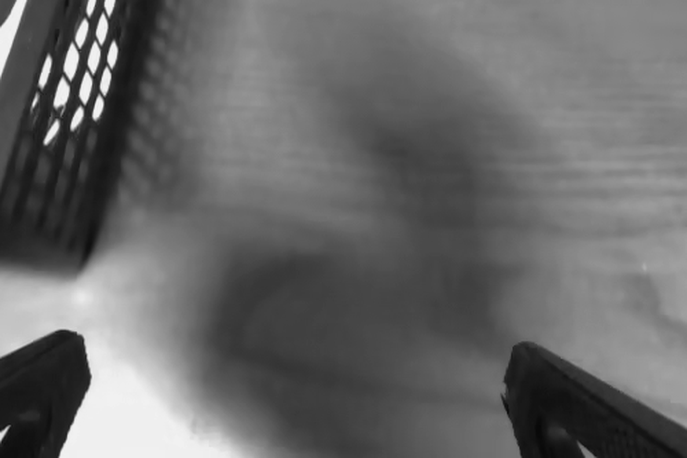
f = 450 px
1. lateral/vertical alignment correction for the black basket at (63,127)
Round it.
left by 7 centimeters and up by 4 centimeters
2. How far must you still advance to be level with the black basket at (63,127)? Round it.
about 6 centimeters
